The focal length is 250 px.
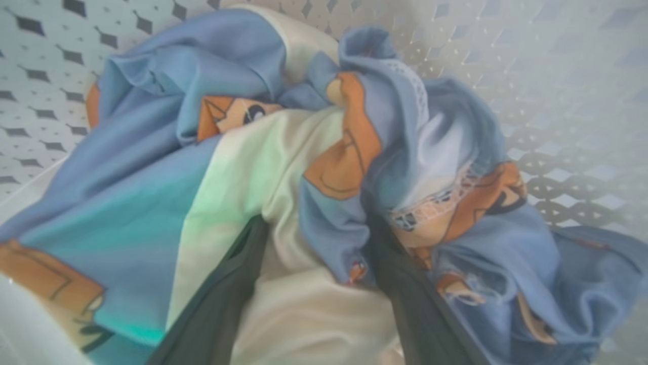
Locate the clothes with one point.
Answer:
(152, 126)

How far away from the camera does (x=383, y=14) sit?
15.0cm

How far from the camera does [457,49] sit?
0.162 meters
